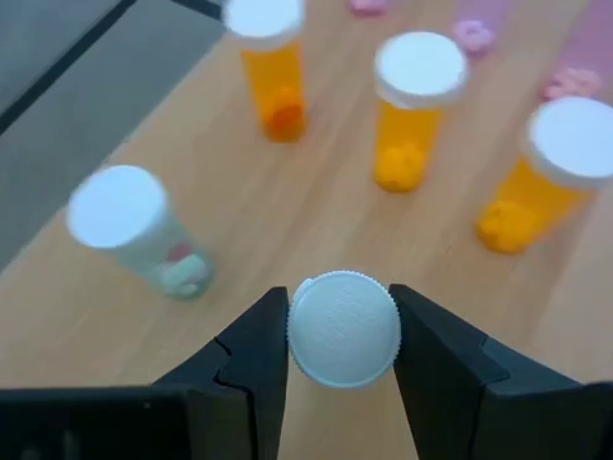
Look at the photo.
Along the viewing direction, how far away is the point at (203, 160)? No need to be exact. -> It's 19 centimeters away.
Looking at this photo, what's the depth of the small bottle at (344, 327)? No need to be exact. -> The depth is 9 centimeters.
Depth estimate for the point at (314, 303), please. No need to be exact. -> It's about 9 centimeters away.
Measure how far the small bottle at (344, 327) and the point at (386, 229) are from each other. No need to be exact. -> It comes to 9 centimeters.
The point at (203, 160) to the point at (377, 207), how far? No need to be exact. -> That's roughly 8 centimeters.
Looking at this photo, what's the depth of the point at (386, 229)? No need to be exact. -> 17 centimeters.
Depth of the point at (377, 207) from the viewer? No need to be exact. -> Looks like 18 centimeters.
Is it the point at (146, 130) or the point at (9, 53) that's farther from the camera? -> Farther: the point at (9, 53)
